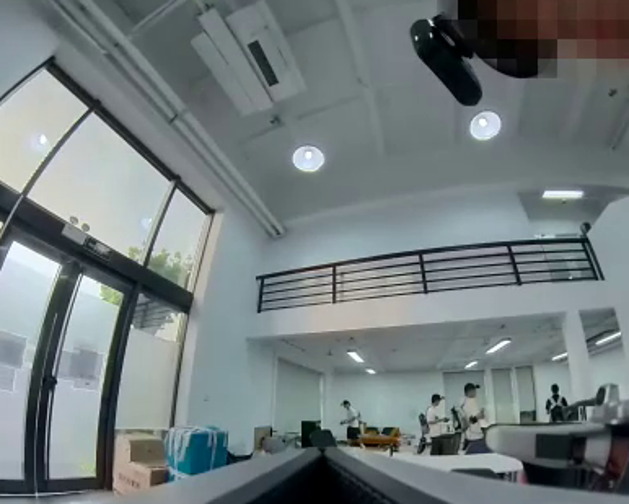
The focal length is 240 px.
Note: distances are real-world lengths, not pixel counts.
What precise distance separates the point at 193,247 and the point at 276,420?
3605 millimetres

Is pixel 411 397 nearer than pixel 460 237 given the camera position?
No

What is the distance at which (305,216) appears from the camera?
16.178ft

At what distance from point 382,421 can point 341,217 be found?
16.243ft

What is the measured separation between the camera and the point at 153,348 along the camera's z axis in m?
2.644

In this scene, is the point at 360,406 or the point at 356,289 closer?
the point at 356,289

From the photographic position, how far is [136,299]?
2.581m

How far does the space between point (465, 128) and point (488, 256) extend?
2426 millimetres

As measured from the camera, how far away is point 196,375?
9.214 feet

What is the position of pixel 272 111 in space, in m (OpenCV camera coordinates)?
(-0.685, -2.408, 4.147)

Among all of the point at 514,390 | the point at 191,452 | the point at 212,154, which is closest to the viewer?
the point at 191,452

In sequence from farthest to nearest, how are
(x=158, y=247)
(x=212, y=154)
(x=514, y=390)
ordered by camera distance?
(x=514, y=390) → (x=212, y=154) → (x=158, y=247)

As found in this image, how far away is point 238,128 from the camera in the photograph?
432.4 centimetres

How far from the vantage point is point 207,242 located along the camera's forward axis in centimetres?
401.1

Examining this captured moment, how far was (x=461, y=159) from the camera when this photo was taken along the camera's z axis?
439.2cm

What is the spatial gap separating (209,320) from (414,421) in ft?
17.179

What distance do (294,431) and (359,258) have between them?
404.0cm

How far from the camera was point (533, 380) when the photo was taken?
444.7cm

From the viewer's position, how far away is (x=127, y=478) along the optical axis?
4.355 ft

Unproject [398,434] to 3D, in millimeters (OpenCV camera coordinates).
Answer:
(2108, 4318, 4679)

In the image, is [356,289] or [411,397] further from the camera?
[411,397]

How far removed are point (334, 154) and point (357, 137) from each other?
1.712 ft

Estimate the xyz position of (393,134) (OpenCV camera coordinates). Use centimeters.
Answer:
(139.1, -217.6, 441.0)
